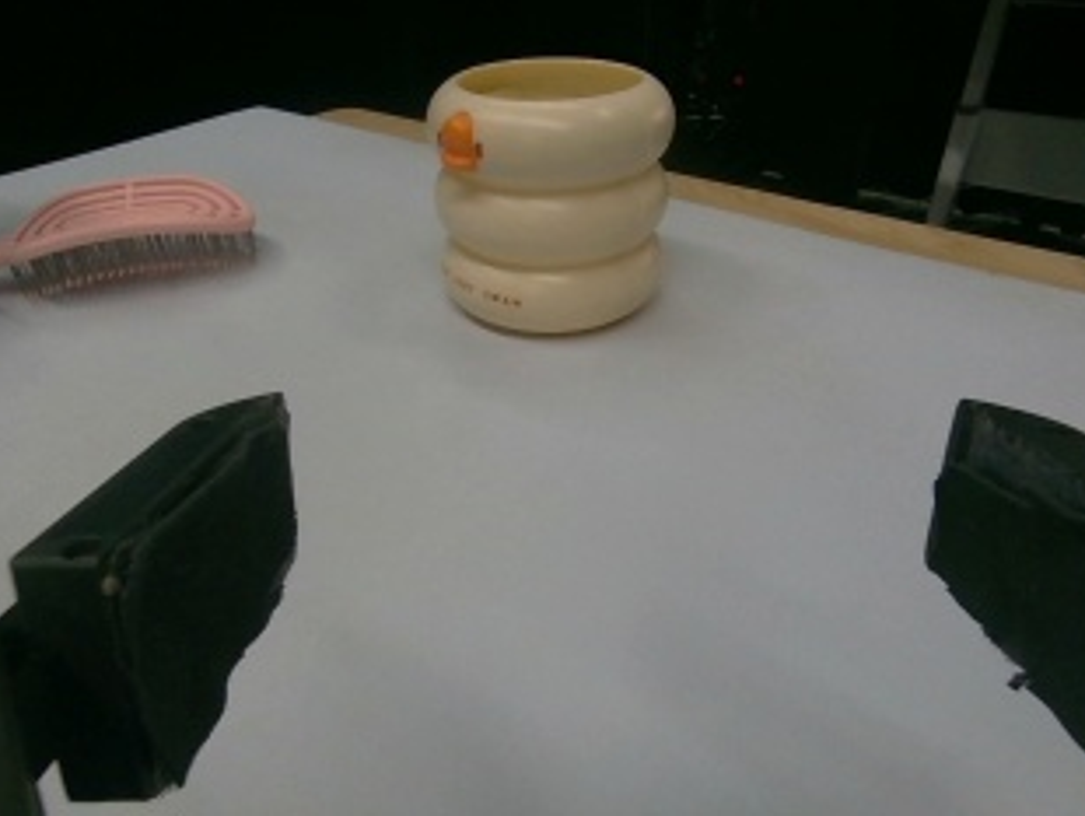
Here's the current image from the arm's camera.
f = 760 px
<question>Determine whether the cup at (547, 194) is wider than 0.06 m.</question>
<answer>Yes.</answer>
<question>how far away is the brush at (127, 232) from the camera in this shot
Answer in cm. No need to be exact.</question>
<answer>In camera coordinates, the brush at (127, 232) has a depth of 37 cm.</answer>
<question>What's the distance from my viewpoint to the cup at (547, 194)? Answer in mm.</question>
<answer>The cup at (547, 194) appears at a camera distance of 293 mm.</answer>
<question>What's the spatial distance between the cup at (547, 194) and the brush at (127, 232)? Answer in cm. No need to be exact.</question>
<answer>The distance of the cup at (547, 194) from the brush at (127, 232) is about 22 cm.</answer>
